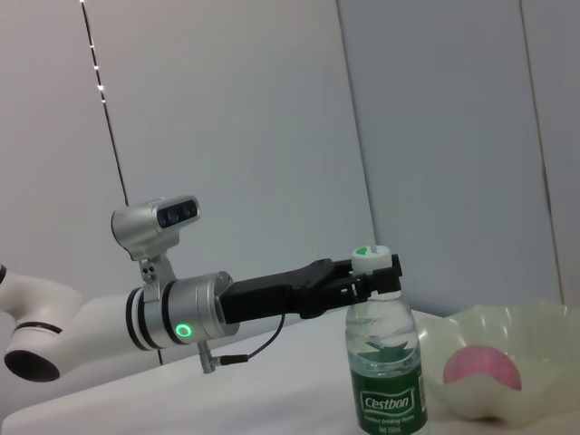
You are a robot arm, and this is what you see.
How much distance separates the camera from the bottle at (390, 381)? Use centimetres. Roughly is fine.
Roughly 44cm from the viewpoint.
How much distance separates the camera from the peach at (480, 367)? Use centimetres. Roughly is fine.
Its depth is about 49cm.
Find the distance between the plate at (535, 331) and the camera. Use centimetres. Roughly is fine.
Roughly 60cm from the viewpoint.
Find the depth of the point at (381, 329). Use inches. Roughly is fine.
I'd say 17in.
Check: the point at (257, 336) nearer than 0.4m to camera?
nope
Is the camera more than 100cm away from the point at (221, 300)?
nope
